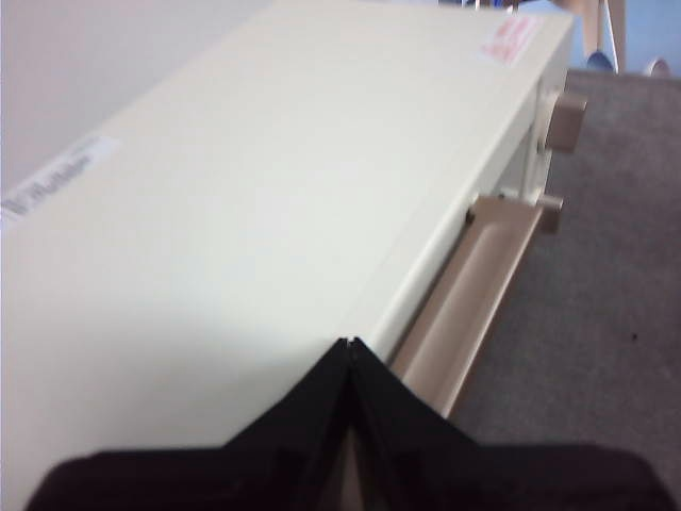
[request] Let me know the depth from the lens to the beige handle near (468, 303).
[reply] 6.7 inches
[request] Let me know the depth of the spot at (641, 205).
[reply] 16.7 inches
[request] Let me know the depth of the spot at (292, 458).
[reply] 2.6 inches
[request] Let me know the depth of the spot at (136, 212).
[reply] 7.9 inches
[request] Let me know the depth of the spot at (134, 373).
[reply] 6.0 inches
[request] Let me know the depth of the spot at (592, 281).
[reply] 15.1 inches
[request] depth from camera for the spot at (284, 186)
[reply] 7.8 inches
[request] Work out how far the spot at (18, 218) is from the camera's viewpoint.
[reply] 8.3 inches
